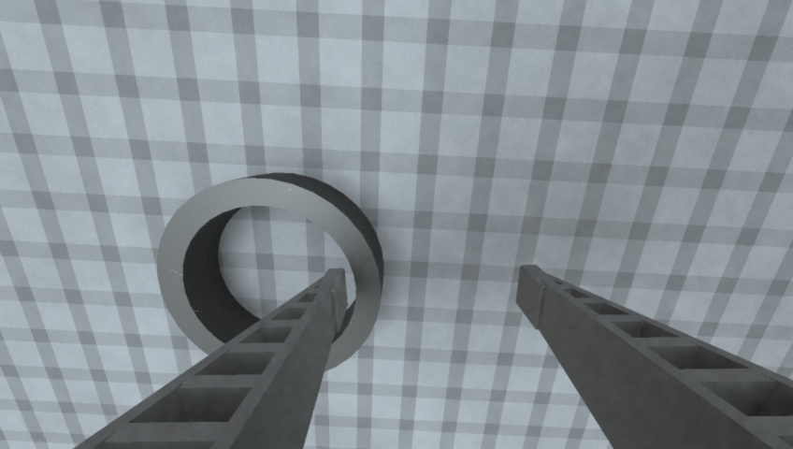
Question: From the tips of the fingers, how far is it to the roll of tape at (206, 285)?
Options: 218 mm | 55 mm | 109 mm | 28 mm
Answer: 109 mm

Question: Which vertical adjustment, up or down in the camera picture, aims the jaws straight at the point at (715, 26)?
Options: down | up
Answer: up

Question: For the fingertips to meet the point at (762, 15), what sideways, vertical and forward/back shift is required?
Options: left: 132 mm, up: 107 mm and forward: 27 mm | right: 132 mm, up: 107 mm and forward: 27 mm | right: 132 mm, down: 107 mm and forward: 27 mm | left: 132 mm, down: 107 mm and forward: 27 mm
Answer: right: 132 mm, up: 107 mm and forward: 27 mm

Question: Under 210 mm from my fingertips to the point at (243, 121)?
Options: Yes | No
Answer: Yes

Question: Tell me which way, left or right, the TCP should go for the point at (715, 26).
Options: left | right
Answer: right

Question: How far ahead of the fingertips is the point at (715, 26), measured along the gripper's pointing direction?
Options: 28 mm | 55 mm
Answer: 28 mm

